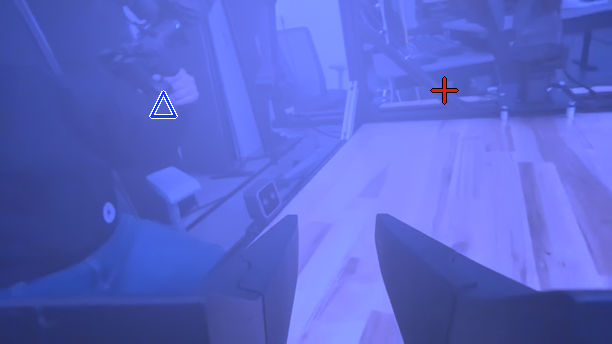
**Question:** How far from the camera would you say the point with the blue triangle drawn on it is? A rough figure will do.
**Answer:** 65 cm

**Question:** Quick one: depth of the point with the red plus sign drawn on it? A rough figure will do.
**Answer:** 74 cm

